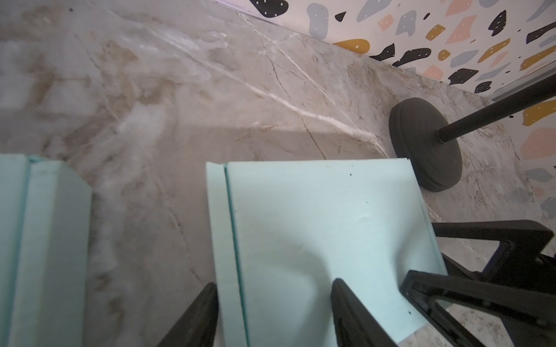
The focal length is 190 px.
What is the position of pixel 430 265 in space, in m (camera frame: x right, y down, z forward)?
(0.106, 0.053, 0.133)

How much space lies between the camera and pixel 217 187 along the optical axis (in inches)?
3.58

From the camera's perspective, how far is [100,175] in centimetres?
10.8

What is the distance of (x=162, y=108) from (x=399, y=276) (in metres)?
0.18

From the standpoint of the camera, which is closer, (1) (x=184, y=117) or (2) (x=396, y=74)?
(1) (x=184, y=117)

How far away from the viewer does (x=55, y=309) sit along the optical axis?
0.07 meters

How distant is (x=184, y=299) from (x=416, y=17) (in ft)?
1.25

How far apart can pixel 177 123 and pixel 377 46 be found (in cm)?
30.2

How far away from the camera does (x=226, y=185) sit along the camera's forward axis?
0.09m

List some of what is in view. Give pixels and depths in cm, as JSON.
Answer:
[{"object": "box", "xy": [316, 216], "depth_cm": 10.5}, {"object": "black stand", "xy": [424, 143], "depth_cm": 22.3}]

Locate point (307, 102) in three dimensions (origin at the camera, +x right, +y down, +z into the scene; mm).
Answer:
(32, -72, 189)

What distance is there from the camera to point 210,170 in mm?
93

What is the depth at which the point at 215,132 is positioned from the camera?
0.14 m

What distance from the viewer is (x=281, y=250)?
9.2 cm

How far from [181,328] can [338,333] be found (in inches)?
2.50

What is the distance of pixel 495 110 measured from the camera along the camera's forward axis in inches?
7.40

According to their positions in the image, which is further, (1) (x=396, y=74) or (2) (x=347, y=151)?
(1) (x=396, y=74)

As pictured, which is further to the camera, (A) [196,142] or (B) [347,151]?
(B) [347,151]
